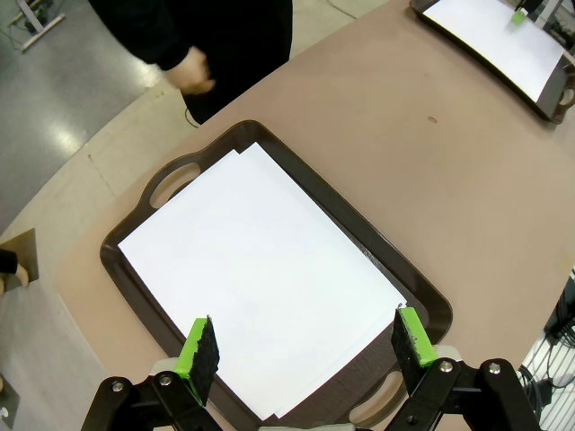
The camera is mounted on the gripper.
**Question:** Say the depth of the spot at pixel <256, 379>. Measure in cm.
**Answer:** roughly 36.6 cm

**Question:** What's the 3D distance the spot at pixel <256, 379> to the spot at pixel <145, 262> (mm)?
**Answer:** roughly 210 mm

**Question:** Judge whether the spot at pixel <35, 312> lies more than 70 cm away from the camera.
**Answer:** yes

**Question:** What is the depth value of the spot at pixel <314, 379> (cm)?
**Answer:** roughly 36.6 cm

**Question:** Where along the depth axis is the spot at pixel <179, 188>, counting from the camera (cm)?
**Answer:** roughly 43.0 cm

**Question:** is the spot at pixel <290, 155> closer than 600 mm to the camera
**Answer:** yes

